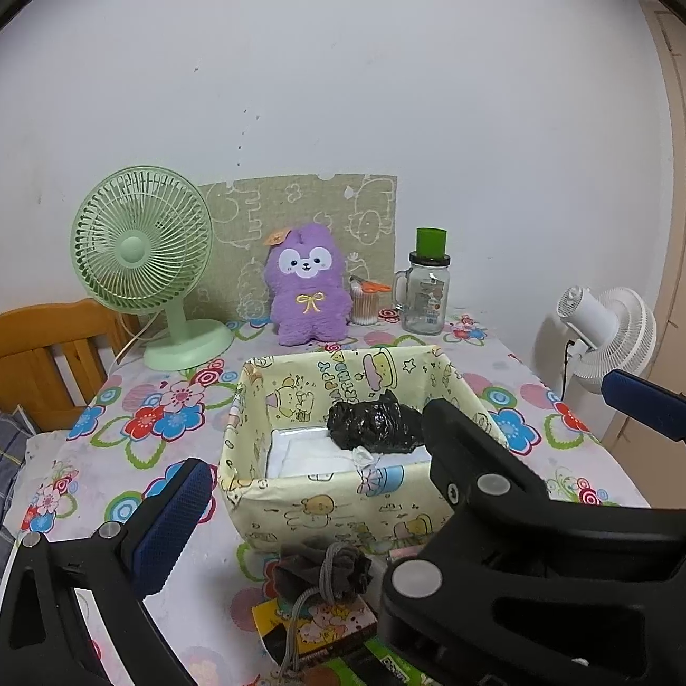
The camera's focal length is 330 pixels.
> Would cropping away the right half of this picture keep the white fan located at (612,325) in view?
no
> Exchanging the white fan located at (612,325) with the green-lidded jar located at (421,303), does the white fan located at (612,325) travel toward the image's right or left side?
left
